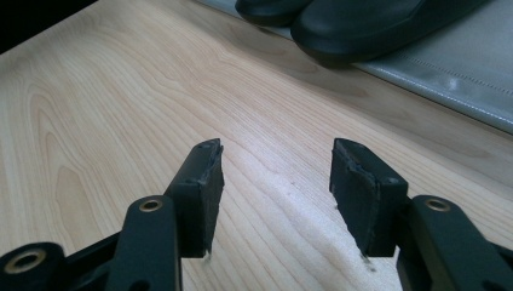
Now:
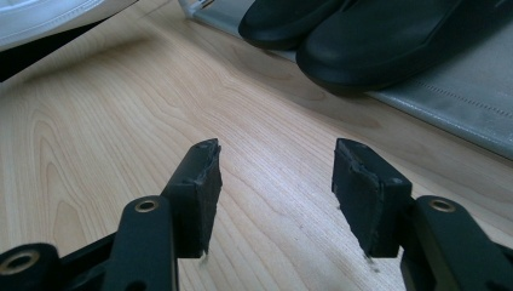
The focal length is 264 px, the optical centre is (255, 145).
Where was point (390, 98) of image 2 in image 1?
[376, 69]
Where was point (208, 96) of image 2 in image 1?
[205, 70]
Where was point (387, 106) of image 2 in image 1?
[373, 76]
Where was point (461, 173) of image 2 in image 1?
[438, 134]
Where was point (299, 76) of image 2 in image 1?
[293, 52]
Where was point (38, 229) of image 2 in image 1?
[40, 192]
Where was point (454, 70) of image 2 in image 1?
[436, 45]
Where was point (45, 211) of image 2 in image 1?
[46, 176]
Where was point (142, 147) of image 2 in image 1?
[141, 116]
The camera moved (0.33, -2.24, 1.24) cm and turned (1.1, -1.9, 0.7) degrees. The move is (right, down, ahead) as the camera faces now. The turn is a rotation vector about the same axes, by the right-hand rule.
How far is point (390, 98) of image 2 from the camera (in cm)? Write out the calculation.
In image 1: (376, 69)
Lens distortion: small
With the camera's turn undone = (376, 69) rotated by (-1.1, 1.9, -0.7) degrees = (385, 72)
Parallax in y = 72 − 98 = -26 px
Pixels from centre = 72 − 145 = -73 px
Depth = (focal length × move down − pixels from centre × move ahead) ÷ parallax = (264 × (-2.24) − (-73) × 1.24) ÷ (-26) = (-591.36 − (-90.52)) ÷ (-26) = -500.84 ÷ (-26) = 19.3 cm
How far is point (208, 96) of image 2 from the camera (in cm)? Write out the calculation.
In image 1: (205, 70)
Lens distortion: small
With the camera's turn undone = (205, 70) rotated by (-1.1, 1.9, -0.7) degrees = (213, 76)
Parallax in y = 76 − 96 = -20 px
Pixels from centre = 76 − 145 = -69 px
Depth = (focal length × move down − pixels from centre × move ahead) ÷ parallax = (264 × (-2.24) − (-69) × 1.24) ÷ (-20) = (-591.36 − (-85.56)) ÷ (-20) = -505.8 ÷ (-20) = 25.3 cm
